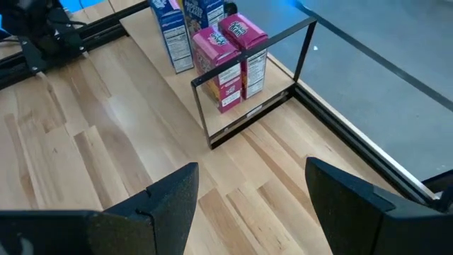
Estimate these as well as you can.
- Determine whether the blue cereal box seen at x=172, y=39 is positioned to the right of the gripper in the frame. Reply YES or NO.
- NO
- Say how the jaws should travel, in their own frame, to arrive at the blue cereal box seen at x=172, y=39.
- left: 11.1 cm / up: 6.0 cm / forward: 32.3 cm
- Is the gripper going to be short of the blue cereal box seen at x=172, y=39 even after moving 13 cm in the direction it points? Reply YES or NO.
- YES
